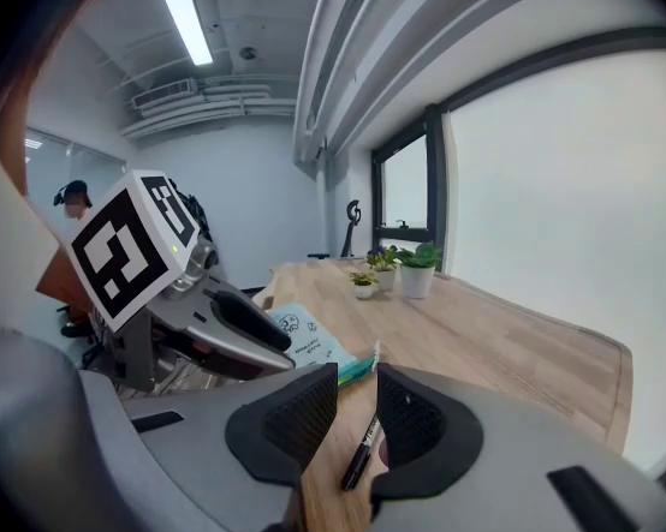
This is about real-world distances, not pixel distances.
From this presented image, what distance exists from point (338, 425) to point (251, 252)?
2898 mm

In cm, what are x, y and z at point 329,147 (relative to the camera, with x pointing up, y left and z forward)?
(156.1, 6.8, 217.0)

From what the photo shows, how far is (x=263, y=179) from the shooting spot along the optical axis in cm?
257.8

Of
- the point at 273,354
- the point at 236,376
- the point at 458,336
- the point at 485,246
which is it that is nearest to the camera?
the point at 236,376

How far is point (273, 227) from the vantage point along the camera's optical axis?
273.7 cm

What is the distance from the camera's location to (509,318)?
0.31 meters

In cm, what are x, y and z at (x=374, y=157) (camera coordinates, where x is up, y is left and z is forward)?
(118.9, -42.7, 179.6)

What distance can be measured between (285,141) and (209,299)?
10.357 feet

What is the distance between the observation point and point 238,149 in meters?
2.41

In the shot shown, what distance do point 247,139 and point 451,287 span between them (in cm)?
324.9

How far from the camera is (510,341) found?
0.780 feet

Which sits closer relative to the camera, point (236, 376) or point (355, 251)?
point (236, 376)

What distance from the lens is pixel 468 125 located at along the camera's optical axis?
735 millimetres

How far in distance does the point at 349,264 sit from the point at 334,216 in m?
1.64

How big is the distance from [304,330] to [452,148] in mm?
1299

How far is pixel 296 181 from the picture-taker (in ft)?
8.78

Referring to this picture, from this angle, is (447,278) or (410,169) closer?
(447,278)

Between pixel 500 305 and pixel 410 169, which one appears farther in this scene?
pixel 410 169

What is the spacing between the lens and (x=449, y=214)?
100.7 centimetres

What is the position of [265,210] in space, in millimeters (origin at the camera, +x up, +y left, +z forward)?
(841, 1037, 2668)

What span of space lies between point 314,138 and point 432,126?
1.42 metres

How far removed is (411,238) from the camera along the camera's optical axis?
1.39 metres

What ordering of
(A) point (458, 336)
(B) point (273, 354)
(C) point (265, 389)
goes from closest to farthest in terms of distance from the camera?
(C) point (265, 389) < (B) point (273, 354) < (A) point (458, 336)
